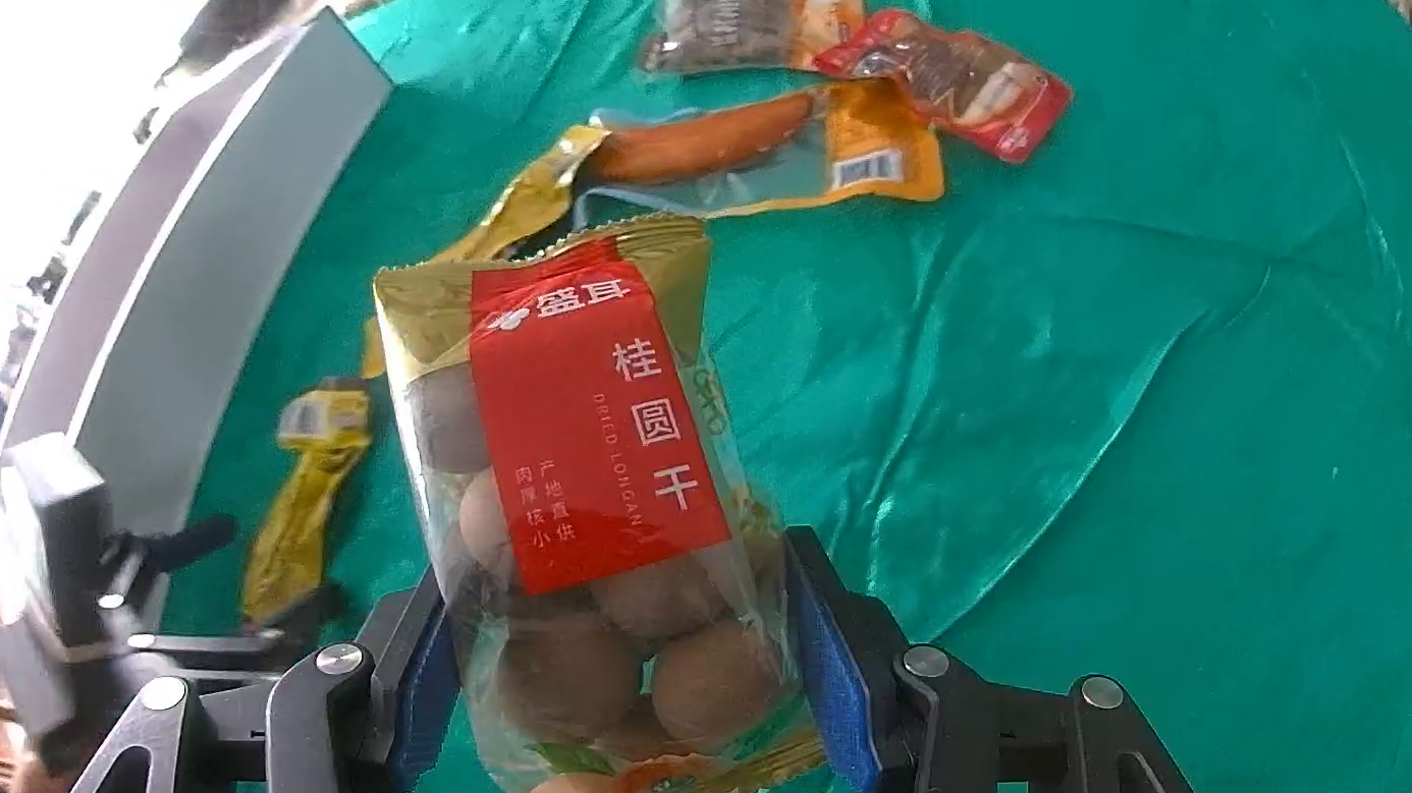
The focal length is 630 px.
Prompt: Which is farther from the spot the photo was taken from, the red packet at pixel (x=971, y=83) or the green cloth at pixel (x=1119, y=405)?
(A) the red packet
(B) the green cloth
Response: (A)

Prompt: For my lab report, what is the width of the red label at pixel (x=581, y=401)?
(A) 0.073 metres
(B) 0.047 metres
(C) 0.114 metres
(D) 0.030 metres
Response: (D)

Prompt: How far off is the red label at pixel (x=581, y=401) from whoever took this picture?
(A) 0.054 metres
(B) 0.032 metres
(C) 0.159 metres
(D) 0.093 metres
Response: (D)

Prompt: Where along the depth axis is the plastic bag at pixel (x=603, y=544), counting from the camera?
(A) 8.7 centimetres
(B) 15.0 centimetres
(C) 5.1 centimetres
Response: (A)

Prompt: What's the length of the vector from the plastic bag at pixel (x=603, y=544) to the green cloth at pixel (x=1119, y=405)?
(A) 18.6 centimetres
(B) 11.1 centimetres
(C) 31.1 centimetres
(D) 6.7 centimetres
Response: (A)

